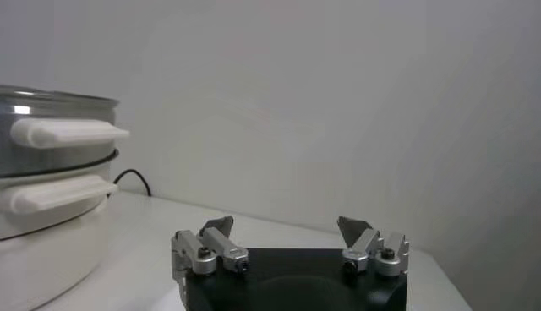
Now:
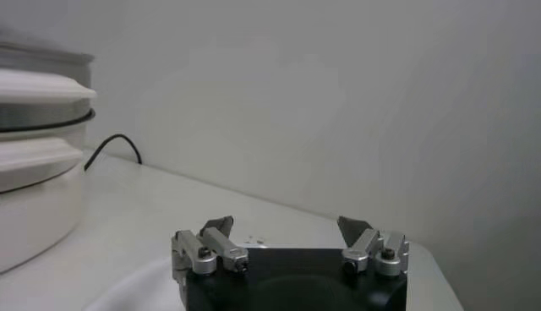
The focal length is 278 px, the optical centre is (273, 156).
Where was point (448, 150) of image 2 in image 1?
[436, 159]
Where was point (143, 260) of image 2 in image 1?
[170, 283]
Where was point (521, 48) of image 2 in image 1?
[485, 68]
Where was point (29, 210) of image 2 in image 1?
[69, 242]
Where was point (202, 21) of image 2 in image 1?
[204, 62]
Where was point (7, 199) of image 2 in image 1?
[54, 232]
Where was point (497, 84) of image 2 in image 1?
[470, 99]
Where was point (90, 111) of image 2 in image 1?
[115, 150]
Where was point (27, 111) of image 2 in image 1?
[72, 154]
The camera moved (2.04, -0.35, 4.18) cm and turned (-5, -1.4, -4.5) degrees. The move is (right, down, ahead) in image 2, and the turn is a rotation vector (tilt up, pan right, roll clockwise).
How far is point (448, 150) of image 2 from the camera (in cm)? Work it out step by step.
Same point in image 1: (436, 159)
Lens distortion: small
With the camera's turn undone = (436, 159) rotated by (5, 1.4, 4.5) degrees = (446, 148)
Shift in x = 446 - 448 = -2 px, too small to triangulate
Depth: about 47.0 cm
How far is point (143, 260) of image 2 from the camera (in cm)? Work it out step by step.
Same point in image 1: (170, 283)
Lens distortion: small
With the camera's turn undone = (170, 283) rotated by (5, 1.4, 4.5) degrees = (173, 246)
Shift in x = 173 - 143 = 30 px
Pixels from centre = 173 - 273 = -100 px
Depth = (focal length * move right - pixels from centre * move ahead) / shift = (278 * 2.04 - (-100) * 4.18) / 30 = (567.12 - (-418)) / 30 = 985.12 / 30 = 32.8 cm
